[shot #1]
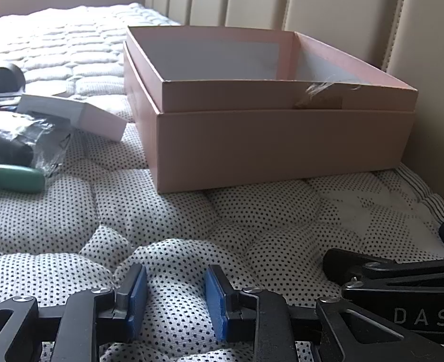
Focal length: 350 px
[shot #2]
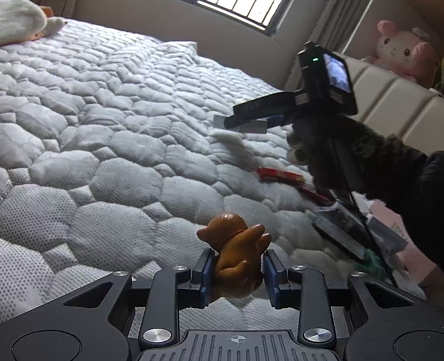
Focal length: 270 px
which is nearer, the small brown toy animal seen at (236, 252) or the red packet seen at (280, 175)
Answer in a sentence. Of the small brown toy animal seen at (236, 252) and the red packet seen at (280, 175), nearest the camera position is the small brown toy animal.
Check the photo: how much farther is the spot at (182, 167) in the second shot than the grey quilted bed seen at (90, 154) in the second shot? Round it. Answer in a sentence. The offset in depth of the spot at (182, 167) in the second shot relative to the grey quilted bed seen at (90, 154) in the second shot is 5 cm.
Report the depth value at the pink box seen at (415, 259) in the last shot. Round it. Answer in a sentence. The pink box seen at (415, 259) in the last shot appears at a camera distance of 34 cm.
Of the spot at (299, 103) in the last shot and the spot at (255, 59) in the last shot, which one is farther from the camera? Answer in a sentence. Comparing how far the spot at (255, 59) in the last shot and the spot at (299, 103) in the last shot are from the camera, the farther is the spot at (255, 59) in the last shot.
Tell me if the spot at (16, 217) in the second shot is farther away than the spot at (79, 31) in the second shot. no
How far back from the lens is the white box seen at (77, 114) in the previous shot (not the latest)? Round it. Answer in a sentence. Relative to the camera, the white box seen at (77, 114) in the previous shot (not the latest) sits at a depth of 21 cm.
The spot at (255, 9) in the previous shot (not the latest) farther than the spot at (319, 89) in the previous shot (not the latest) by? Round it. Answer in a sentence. The spot at (255, 9) in the previous shot (not the latest) sits deeper in the scene than the spot at (319, 89) in the previous shot (not the latest), by 29 cm.
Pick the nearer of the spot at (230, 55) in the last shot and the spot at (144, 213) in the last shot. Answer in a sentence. In the depth comparison of the spot at (230, 55) in the last shot and the spot at (144, 213) in the last shot, the closer one is the spot at (144, 213) in the last shot.
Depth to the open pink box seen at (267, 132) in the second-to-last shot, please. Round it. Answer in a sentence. The open pink box seen at (267, 132) in the second-to-last shot has a depth from the camera of 21 cm.
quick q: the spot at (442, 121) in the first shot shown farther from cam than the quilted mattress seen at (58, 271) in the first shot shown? yes
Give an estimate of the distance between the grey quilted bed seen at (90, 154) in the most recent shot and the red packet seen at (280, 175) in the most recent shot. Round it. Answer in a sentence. The direct distance between the grey quilted bed seen at (90, 154) in the most recent shot and the red packet seen at (280, 175) in the most recent shot works out to 27 cm.
